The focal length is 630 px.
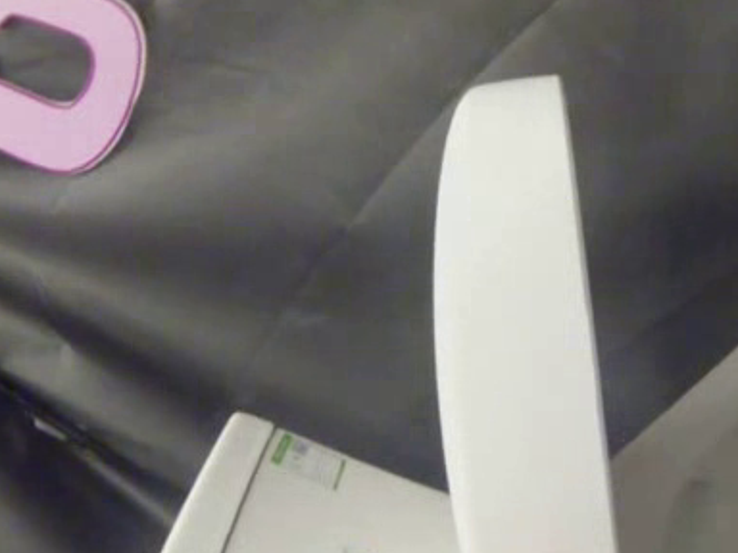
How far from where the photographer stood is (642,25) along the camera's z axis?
1.789 feet

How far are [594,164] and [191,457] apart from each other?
0.629m

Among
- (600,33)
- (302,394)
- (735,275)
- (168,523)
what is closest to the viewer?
(600,33)

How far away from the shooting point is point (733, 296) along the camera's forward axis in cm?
64.5

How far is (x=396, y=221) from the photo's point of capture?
2.353ft

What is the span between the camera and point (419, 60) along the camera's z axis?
0.627 metres

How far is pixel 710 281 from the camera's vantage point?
0.647 meters

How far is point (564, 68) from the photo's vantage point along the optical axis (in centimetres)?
59.0

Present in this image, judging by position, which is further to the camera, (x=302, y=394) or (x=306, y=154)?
(x=302, y=394)

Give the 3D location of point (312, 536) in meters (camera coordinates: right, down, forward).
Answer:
(-0.057, 0.225, 0.460)

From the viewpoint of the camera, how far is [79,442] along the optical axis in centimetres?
77.9

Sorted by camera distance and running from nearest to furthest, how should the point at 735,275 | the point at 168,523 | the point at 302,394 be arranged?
the point at 735,275 < the point at 168,523 < the point at 302,394

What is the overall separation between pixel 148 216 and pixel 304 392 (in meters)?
0.345

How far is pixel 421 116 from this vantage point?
654mm

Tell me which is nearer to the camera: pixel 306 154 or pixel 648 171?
pixel 648 171

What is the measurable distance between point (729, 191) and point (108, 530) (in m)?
0.856

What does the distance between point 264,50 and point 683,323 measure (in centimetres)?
61.3

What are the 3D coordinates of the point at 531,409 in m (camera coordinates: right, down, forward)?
(0.032, 0.031, 0.122)

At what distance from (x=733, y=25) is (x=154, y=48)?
2.064 feet

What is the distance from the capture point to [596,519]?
11.4 cm

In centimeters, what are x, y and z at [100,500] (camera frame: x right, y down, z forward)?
(-37.1, 28.9, 71.9)

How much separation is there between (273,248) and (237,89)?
0.223 meters

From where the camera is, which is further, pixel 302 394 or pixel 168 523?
pixel 302 394
